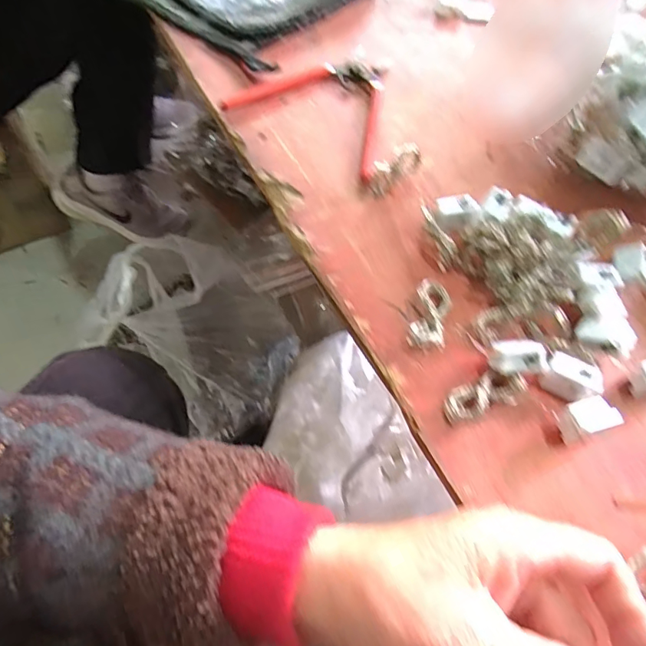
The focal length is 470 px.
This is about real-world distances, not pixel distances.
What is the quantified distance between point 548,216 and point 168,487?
279mm

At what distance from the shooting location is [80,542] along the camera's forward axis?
0.644ft

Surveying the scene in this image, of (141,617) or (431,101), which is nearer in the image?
(141,617)

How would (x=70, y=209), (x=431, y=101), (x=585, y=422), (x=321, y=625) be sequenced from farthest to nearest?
(x=70, y=209), (x=431, y=101), (x=585, y=422), (x=321, y=625)

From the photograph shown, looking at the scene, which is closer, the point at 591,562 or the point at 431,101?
the point at 591,562

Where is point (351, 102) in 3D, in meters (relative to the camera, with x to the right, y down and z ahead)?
(0.024, -0.184, 0.390)

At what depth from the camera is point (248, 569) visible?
0.587 ft

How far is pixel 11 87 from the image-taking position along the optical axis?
0.74 metres

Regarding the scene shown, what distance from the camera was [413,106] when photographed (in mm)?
386

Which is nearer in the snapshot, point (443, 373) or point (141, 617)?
point (141, 617)

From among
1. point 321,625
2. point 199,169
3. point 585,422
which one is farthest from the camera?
point 199,169

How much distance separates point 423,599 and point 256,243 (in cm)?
55.3

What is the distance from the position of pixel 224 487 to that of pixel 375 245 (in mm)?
187

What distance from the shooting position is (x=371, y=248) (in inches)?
12.35

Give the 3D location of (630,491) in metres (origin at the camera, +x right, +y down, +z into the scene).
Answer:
(0.162, 0.089, 0.246)

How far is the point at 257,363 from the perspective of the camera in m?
0.75

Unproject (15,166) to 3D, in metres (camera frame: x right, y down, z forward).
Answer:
(-0.575, -0.292, 0.875)

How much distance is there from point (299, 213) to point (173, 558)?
22.7 centimetres

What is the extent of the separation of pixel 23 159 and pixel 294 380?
0.65 meters

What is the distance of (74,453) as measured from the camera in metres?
0.22

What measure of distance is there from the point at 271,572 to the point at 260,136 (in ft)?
1.01

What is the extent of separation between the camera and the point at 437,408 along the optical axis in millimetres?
264

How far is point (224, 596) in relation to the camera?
0.19 m
